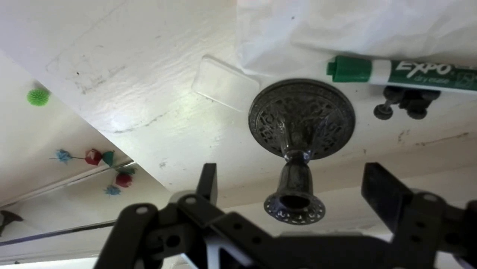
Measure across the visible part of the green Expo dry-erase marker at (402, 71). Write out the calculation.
True size ~ 1.7 cm
Opposite edges: (401, 86), (403, 60)
Apparent size = sqrt((403 - 401)**2 + (86 - 60)**2) = 26 px
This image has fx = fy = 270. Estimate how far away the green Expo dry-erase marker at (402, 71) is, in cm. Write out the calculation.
Depth = focal length * true size / apparent size = 270 * 1.7 / 26 = 17.7 cm
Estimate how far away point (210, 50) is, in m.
0.22
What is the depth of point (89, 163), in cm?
76.9
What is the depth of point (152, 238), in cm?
9.9
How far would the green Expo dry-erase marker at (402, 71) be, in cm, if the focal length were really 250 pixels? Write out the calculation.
Depth = focal length * true size / apparent size = 250 * 1.7 / 26 = 16.3 cm
